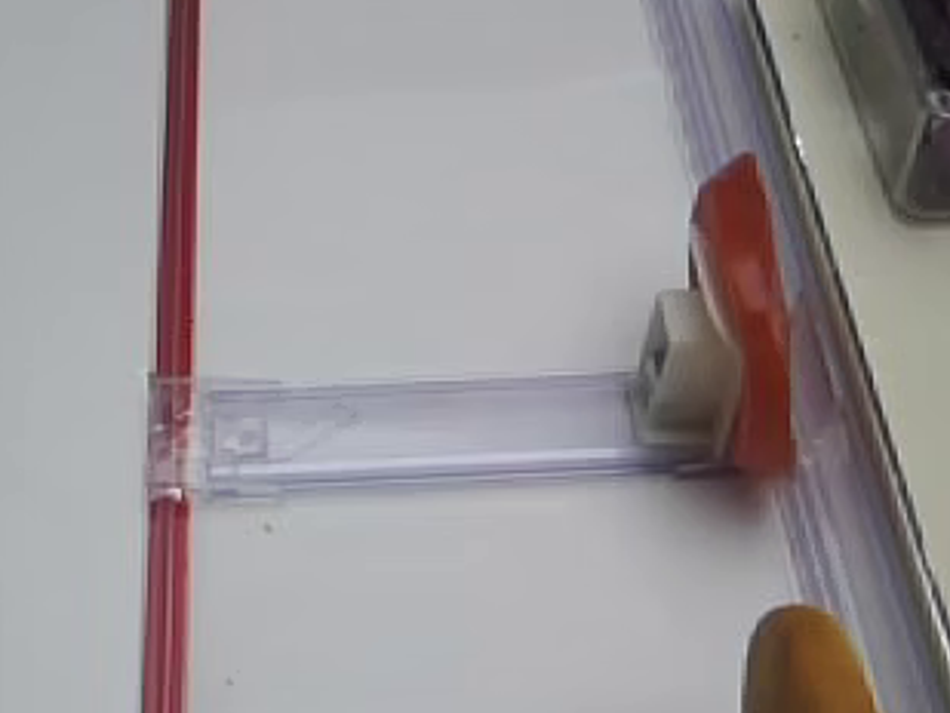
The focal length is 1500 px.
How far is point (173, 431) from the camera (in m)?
0.414
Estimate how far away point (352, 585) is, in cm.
38.6
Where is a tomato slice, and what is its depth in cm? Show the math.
Pixel: (739, 271)
Edges: (720, 171), (771, 474)
Apparent span = √((771 - 720)² + (474 - 171)²) = 307 px
Actual span ≈ 8.0 cm
Distance = focal length · actual span / apparent span = 1500 · 8.0 / 307 = 39.1 cm
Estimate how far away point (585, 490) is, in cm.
40.2
